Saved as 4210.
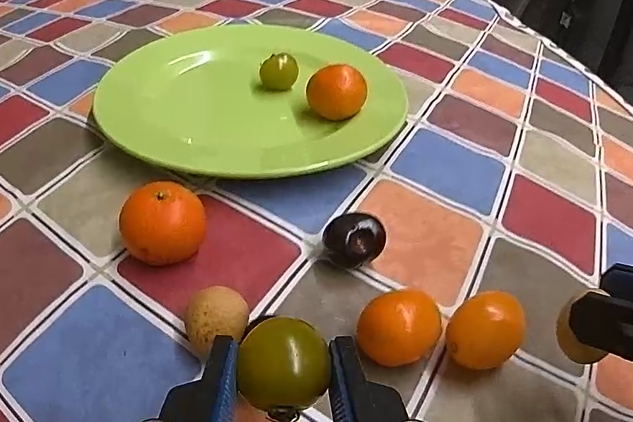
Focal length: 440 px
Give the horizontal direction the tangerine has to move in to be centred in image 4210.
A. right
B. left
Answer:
A
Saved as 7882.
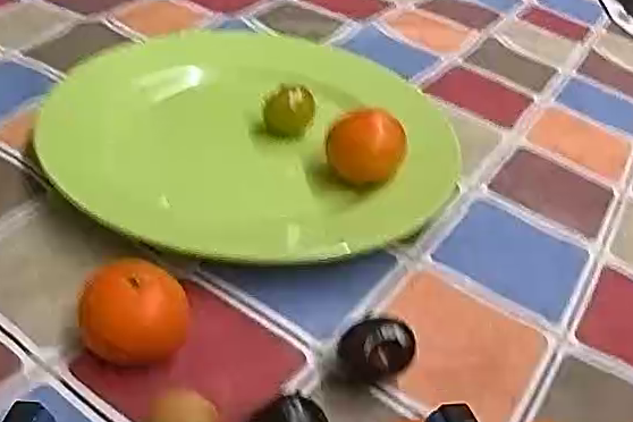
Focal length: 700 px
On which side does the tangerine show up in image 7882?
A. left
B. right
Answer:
A
